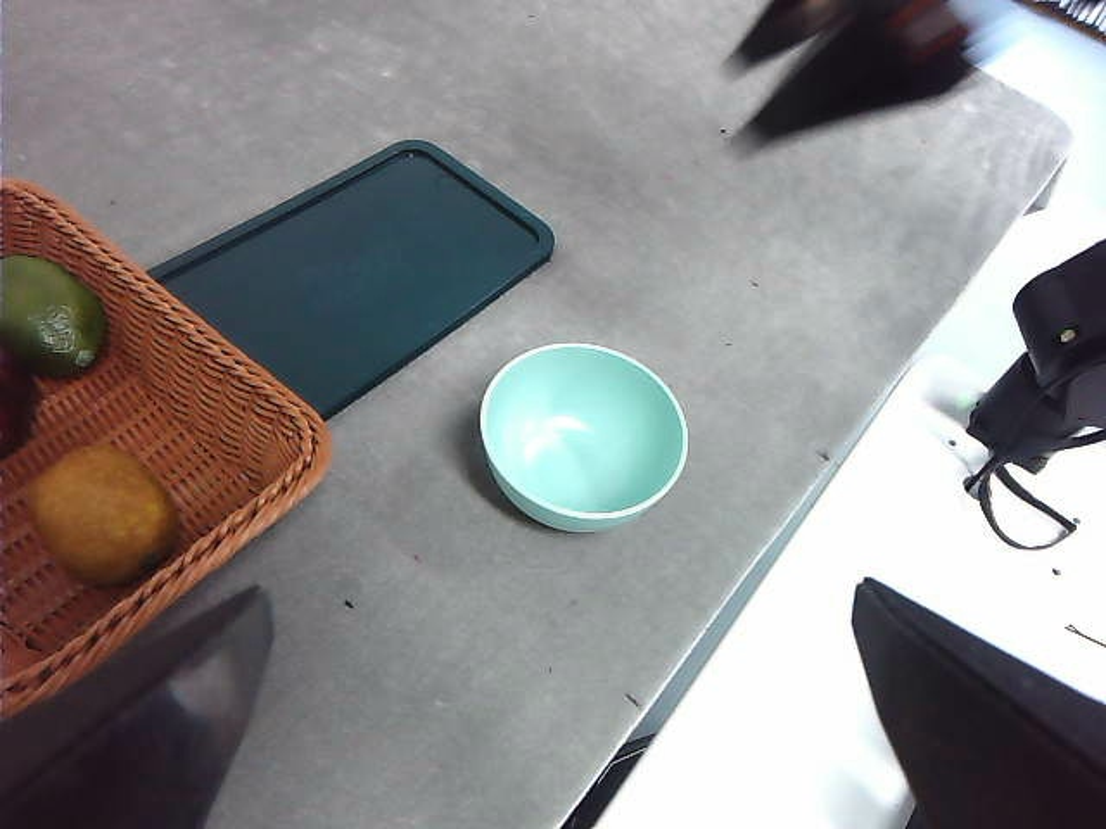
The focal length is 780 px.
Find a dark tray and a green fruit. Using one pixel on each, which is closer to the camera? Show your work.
Dark tray: pixel (336, 285), depth: about 54.1 cm
Green fruit: pixel (52, 318), depth: about 42.0 cm
Comparison: 42.0 < 54.1
Answer: green fruit
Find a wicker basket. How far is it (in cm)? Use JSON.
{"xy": [235, 448], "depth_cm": 43.6}
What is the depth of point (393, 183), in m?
0.613
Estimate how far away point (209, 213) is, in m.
0.566
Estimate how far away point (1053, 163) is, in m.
0.804
